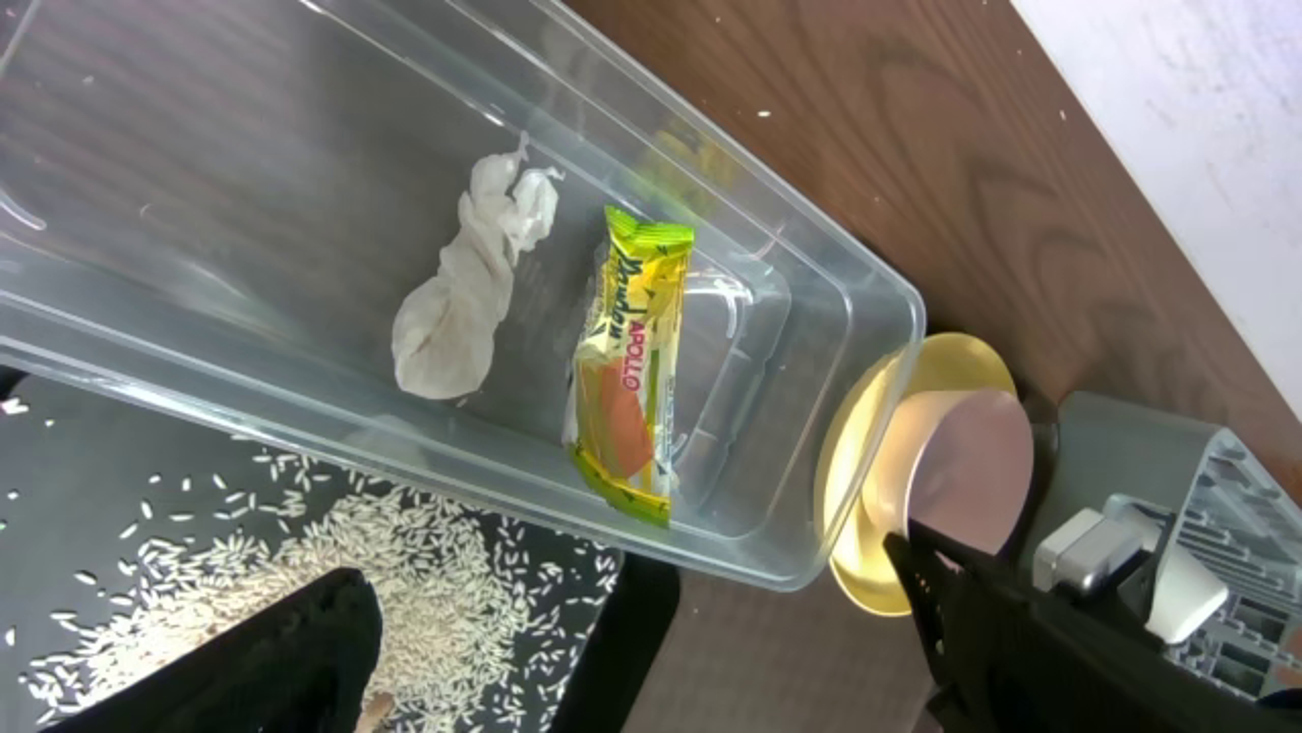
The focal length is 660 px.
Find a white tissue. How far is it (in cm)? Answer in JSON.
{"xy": [454, 308], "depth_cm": 24.7}
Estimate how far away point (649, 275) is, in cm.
27.7
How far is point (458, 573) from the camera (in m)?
0.29
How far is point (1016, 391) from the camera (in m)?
0.46
